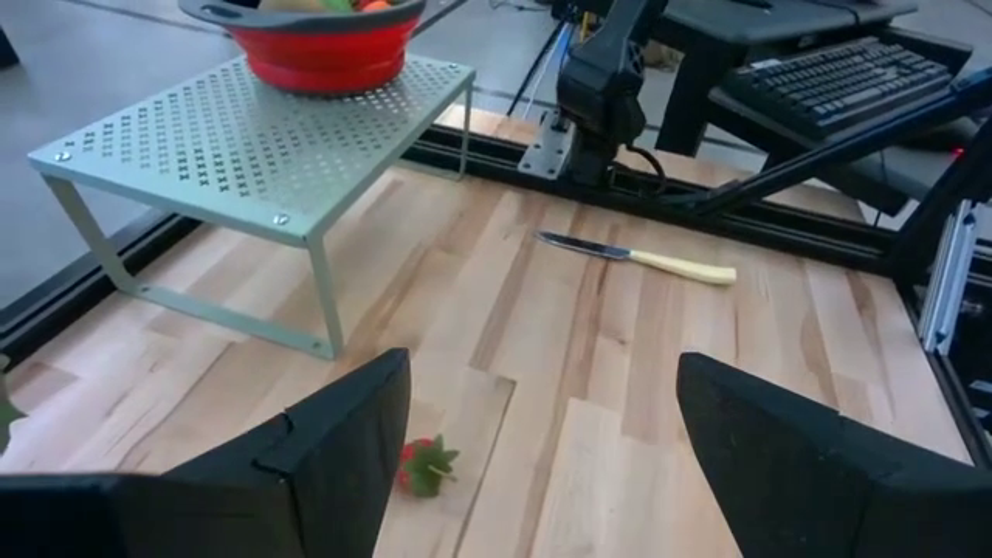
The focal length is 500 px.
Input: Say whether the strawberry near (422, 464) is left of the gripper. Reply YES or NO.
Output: YES
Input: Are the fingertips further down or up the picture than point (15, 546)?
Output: up
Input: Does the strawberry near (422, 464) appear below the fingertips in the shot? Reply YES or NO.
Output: YES
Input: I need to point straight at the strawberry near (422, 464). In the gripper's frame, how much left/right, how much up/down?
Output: left 6.1cm, then down 16.2cm
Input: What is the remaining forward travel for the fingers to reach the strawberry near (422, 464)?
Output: 16.4cm
